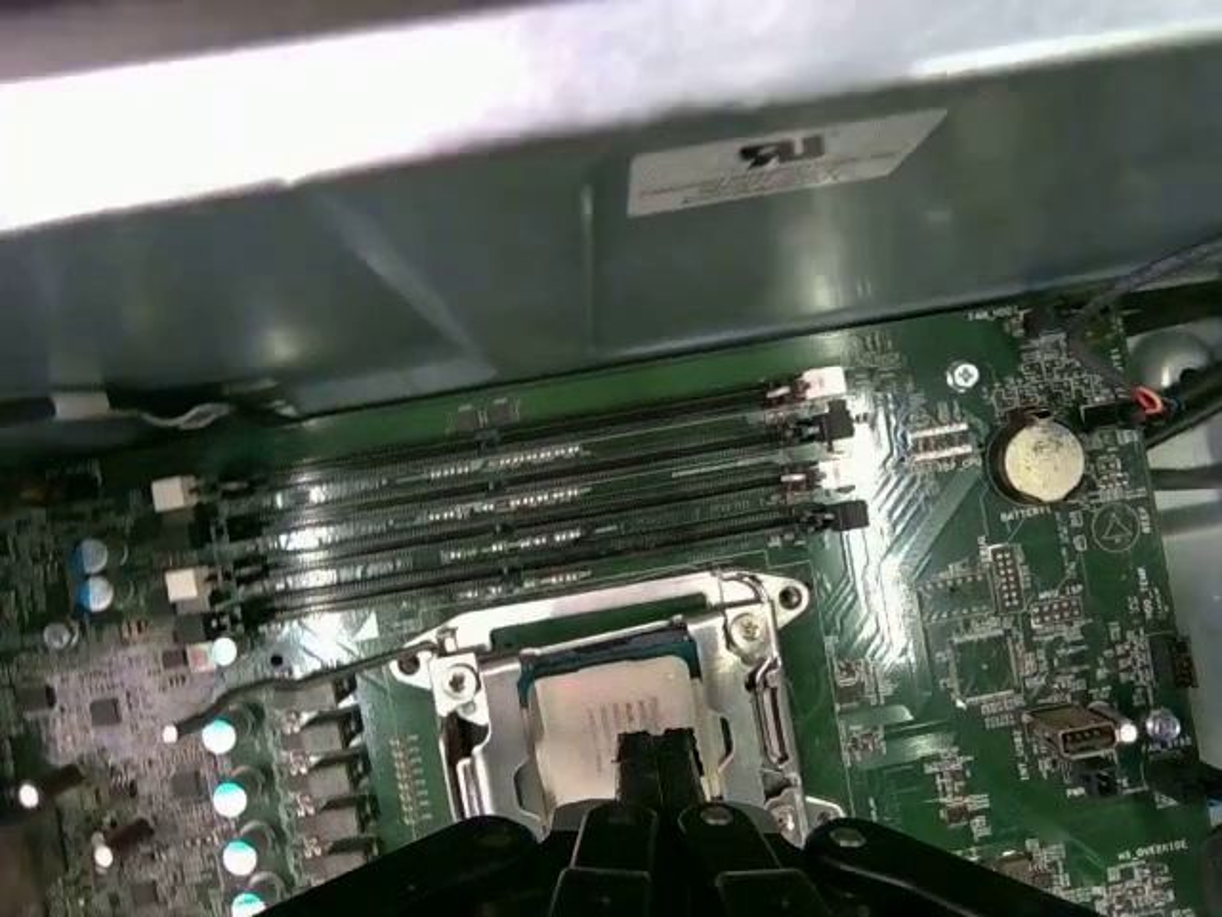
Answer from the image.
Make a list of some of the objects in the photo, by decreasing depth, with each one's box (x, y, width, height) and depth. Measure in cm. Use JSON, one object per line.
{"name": "cylindrical capacitor", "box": [1144, 707, 38, 36], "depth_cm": 18.8}
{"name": "green motherboard", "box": [0, 304, 1209, 613], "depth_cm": 18.4}
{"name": "cylindrical capacitor", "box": [42, 621, 36, 32], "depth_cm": 18.2}
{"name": "metal CPU socket bracket", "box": [391, 571, 453, 271], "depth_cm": 18.0}
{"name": "cylindrical capacitor", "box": [1088, 701, 52, 44], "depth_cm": 17.7}
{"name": "cylindrical capacitor", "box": [221, 821, 54, 58], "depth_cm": 17.7}
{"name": "cylindrical capacitor", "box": [200, 705, 54, 52], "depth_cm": 17.6}
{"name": "cylindrical capacitor", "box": [208, 636, 33, 33], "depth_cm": 17.6}
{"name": "cylindrical capacitor", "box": [212, 766, 51, 54], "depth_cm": 17.6}
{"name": "cylindrical capacitor", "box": [73, 537, 55, 40], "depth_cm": 17.6}
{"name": "cylindrical capacitor", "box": [78, 575, 38, 40], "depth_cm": 17.5}
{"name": "cylindrical capacitor", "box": [94, 818, 61, 53], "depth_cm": 17.3}
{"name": "cylindrical capacitor", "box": [17, 764, 67, 46], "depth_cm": 17.2}
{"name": "black cable", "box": [1065, 237, 157, 155], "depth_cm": 15.6}

